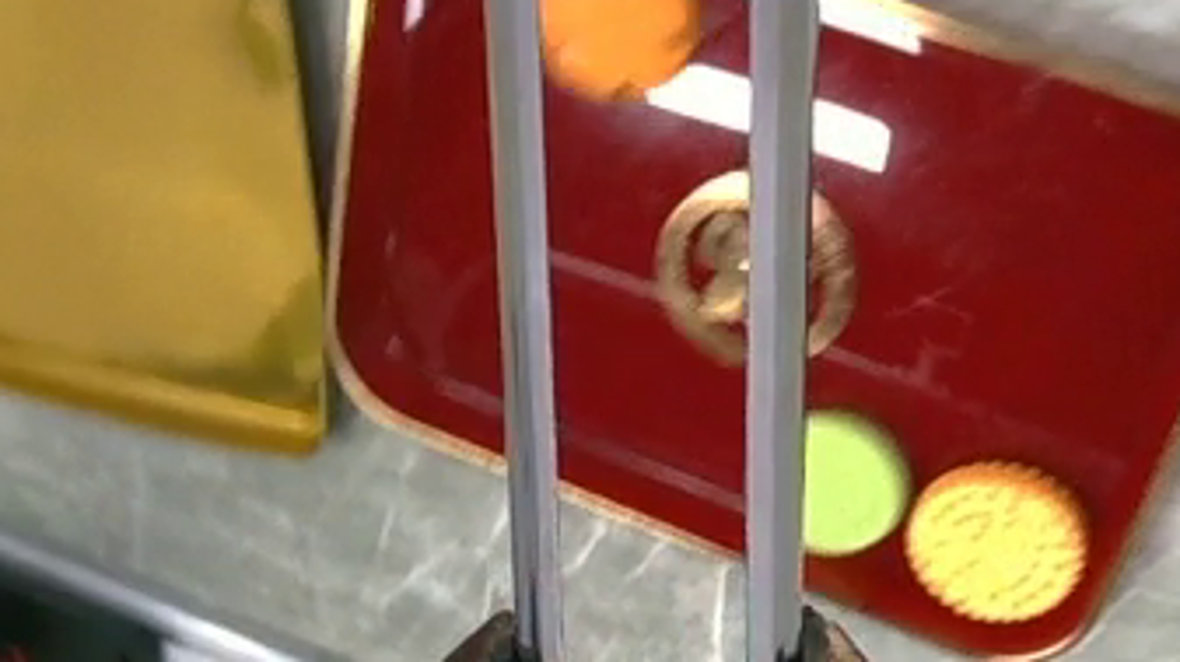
If a cursor moved straight across the picture from right to left, would it pass the round light-green cookie near (x=852, y=464) before the orange cookie near (x=621, y=15)?
yes
If you're looking at the orange cookie near (x=621, y=15) in the image and want to look at the dotted tan cookie near (x=992, y=534) next, which way do you shift your gaze, right or left?
right
With x counting up from the image's left edge, would assigning the gold emblem's x to the dotted tan cookie near (x=992, y=534) by mistake give an x that is too large or too small?
too small
To move the round light-green cookie near (x=852, y=464) away from the middle of the image, do I slide it left or right?
right
Hit the red tray near (x=1062, y=232) sideways toward the farthest side edge of the frame. Which way is that, left or right?
left
